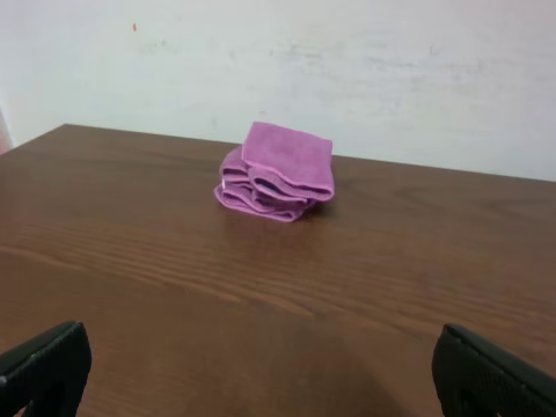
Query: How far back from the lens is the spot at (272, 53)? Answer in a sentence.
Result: The spot at (272, 53) sits 596mm from the camera.
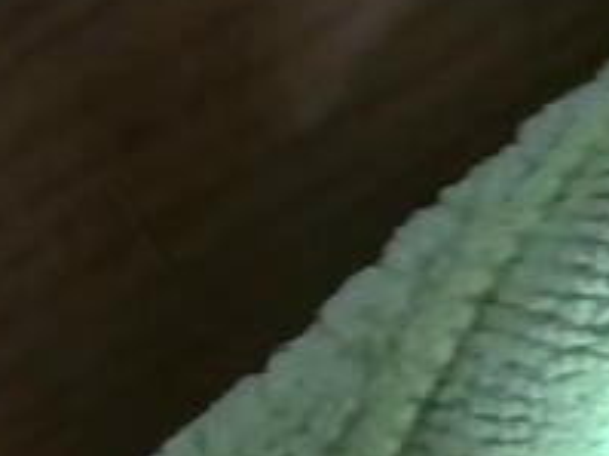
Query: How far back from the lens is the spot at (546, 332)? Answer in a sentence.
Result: The spot at (546, 332) sits 79mm from the camera.
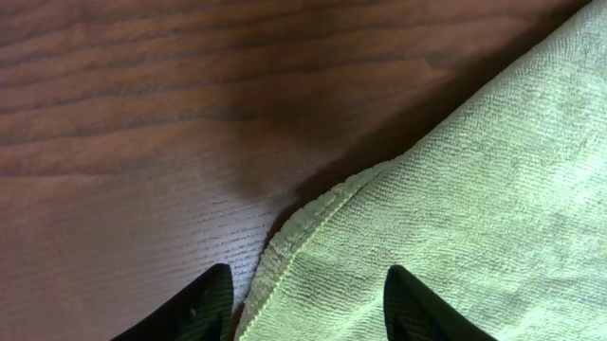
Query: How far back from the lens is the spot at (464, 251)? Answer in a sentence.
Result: The spot at (464, 251) sits 159mm from the camera.
